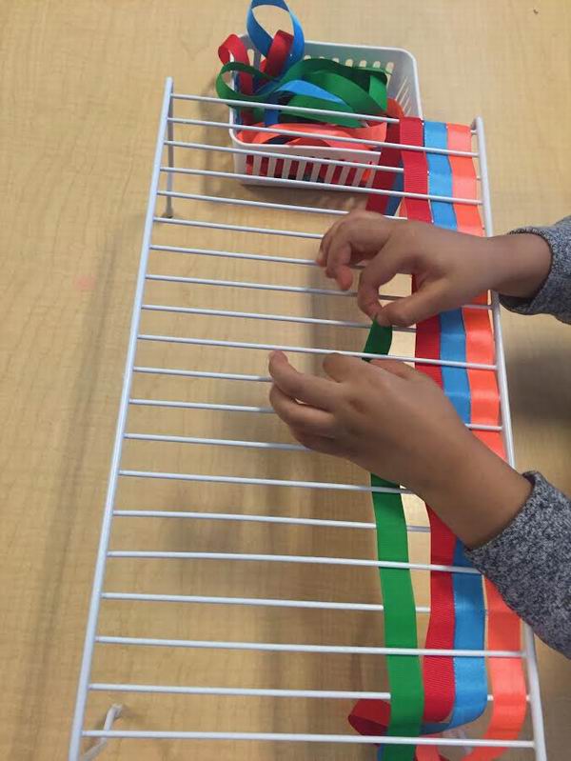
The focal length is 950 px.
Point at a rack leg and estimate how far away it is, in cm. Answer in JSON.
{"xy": [170, 163], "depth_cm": 62.4}
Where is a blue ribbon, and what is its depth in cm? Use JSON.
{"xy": [462, 403], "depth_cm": 52.3}
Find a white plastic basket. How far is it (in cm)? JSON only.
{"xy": [315, 154], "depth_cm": 64.5}
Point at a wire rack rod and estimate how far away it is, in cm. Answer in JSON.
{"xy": [307, 737], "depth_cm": 45.4}
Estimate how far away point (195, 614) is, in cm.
55.7
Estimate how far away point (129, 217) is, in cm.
66.5
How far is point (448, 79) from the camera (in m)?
0.749
